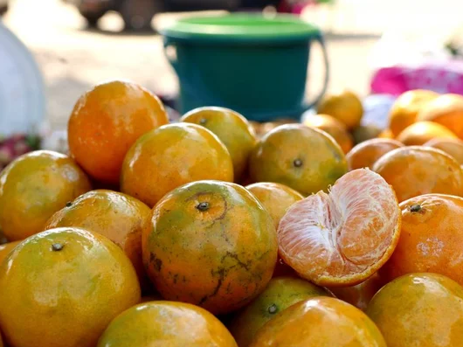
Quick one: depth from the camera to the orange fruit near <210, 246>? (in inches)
18.2 inches
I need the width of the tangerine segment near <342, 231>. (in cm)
7.0 centimetres
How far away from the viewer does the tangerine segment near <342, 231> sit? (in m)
0.499 metres
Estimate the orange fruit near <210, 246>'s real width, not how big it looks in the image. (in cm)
6.8 centimetres
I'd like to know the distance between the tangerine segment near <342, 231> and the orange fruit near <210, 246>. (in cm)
8.2 centimetres
